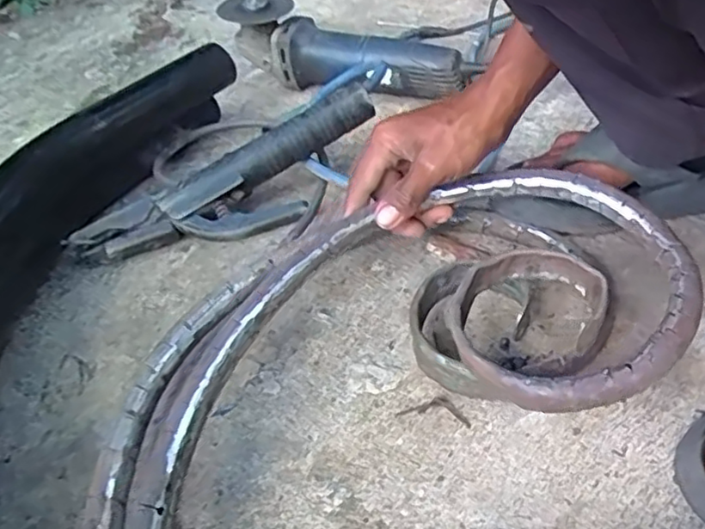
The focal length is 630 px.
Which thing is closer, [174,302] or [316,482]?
[316,482]

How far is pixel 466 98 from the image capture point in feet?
1.439

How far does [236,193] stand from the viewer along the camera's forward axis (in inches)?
22.98

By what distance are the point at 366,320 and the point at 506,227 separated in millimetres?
142

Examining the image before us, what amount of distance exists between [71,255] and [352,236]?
25.5 centimetres

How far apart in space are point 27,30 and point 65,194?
2.102ft

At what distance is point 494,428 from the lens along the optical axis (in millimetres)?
387

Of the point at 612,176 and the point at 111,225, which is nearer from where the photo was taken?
the point at 612,176

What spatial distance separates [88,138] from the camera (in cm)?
58.3

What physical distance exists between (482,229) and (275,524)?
28.7 cm

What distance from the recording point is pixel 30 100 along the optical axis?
0.861 m

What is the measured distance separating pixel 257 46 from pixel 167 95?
0.170 meters

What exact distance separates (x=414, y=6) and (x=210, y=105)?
0.436 meters

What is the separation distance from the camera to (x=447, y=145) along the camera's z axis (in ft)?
1.429

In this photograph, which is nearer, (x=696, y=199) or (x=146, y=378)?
(x=146, y=378)

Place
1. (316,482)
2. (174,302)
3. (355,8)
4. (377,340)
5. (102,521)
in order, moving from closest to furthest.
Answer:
(102,521), (316,482), (377,340), (174,302), (355,8)

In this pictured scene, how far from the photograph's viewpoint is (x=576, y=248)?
47.1 centimetres

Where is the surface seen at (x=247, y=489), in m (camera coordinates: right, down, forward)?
(-0.062, 0.137, 0.386)

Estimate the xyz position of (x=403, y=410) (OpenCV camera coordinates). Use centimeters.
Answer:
(3.5, 9.8, 41.1)

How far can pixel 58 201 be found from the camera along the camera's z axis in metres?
0.527

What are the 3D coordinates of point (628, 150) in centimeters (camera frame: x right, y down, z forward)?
(21.4, -8.9, 46.3)

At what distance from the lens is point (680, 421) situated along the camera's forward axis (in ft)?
1.201

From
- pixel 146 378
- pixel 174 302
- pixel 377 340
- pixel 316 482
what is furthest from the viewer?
pixel 174 302
